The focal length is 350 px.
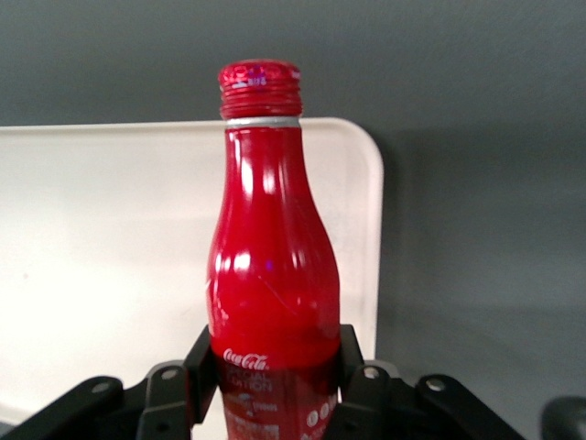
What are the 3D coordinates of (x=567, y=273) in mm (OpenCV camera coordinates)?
(155, 30, 200)

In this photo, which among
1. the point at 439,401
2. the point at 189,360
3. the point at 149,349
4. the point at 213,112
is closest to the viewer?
the point at 439,401

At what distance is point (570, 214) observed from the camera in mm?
197

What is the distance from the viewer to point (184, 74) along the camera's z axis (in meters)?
0.248

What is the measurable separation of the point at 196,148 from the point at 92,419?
18.8cm

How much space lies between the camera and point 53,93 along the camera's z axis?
0.905ft

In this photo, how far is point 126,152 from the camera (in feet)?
0.865

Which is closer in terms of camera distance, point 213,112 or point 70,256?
point 213,112

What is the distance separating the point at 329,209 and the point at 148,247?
14.1 cm

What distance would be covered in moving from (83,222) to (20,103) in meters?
0.112

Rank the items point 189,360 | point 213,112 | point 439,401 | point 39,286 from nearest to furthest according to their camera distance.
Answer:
point 439,401 < point 189,360 < point 213,112 < point 39,286

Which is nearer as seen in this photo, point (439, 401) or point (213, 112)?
point (439, 401)

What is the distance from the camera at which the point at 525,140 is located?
0.199m

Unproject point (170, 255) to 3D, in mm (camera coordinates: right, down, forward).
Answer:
(-94, 26, 262)

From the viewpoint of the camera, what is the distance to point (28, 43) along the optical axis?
0.909ft

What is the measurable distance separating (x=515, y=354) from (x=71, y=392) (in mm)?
228

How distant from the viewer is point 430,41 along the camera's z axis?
8.17 inches

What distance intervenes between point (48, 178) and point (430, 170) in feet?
0.957

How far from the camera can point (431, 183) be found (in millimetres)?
214

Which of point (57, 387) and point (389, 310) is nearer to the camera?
point (389, 310)

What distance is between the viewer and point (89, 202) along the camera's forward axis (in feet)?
0.906

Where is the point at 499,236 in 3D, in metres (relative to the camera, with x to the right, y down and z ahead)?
(0.120, 0.009, 0.207)

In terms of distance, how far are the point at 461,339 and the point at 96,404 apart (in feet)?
0.659
